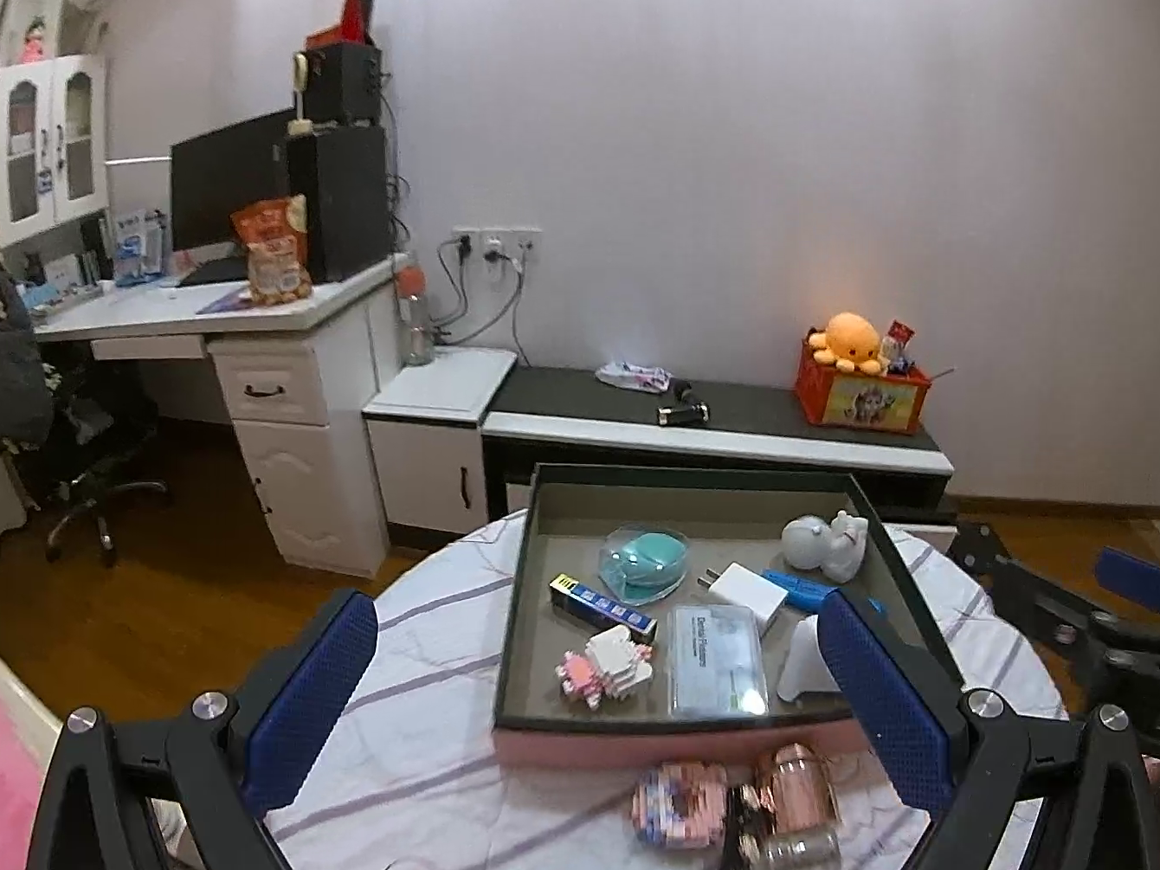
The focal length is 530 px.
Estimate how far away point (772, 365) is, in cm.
144.3
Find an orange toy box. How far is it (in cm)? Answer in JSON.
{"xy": [861, 378], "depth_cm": 120.1}
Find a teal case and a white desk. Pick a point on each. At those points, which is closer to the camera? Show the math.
Teal case: pixel (645, 560), depth ~ 37.8 cm
White desk: pixel (258, 335), depth ~ 95.6 cm
Compare the depths: 37.8 < 95.6
Answer: teal case
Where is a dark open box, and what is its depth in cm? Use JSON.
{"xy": [518, 603], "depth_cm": 31.8}
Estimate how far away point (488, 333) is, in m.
1.48
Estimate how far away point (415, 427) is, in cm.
120.6
